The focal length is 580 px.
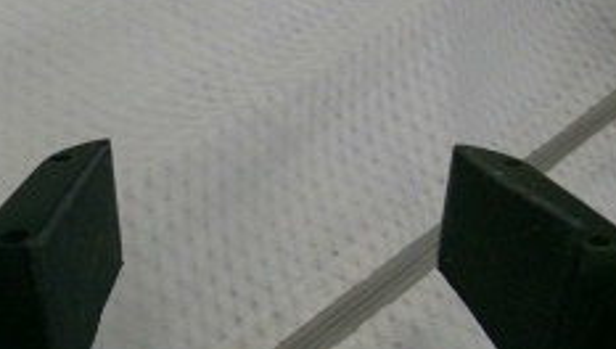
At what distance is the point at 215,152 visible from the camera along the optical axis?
186 millimetres

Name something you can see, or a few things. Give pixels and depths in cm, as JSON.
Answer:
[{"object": "zipper", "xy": [318, 329], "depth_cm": 17.0}]

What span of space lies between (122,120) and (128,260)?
0.156 ft

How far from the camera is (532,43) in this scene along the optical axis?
0.879 ft

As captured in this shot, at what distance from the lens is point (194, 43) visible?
204 millimetres

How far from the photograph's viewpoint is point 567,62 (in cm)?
26.9

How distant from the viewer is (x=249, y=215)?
180 millimetres

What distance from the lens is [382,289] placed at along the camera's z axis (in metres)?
0.184

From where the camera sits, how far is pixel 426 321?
0.185 m

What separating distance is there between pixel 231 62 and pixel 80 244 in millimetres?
128

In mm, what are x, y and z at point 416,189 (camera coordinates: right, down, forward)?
(37, 5, 208)

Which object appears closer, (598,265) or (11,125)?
(598,265)

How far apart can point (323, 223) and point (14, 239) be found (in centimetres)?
12.3

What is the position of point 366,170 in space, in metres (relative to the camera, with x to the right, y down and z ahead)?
(0.020, -0.001, 0.204)

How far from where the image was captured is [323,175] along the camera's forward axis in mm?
197

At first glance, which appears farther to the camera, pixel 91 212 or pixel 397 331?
pixel 397 331

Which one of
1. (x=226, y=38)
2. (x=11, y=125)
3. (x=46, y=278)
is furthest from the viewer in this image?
(x=226, y=38)

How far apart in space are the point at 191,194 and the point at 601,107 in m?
0.184
